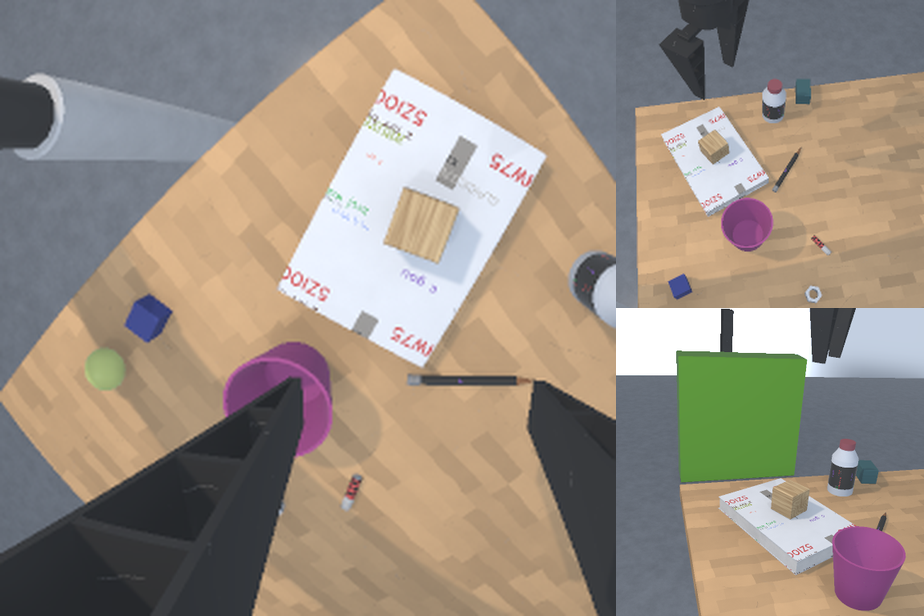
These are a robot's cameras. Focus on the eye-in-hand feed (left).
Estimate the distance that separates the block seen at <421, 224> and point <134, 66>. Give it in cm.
122.2
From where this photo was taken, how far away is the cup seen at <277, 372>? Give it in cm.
45.7
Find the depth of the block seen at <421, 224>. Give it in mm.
334
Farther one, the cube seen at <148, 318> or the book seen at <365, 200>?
cube
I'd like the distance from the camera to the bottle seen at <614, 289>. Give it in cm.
30.1
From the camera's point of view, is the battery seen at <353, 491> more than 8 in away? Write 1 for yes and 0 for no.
1
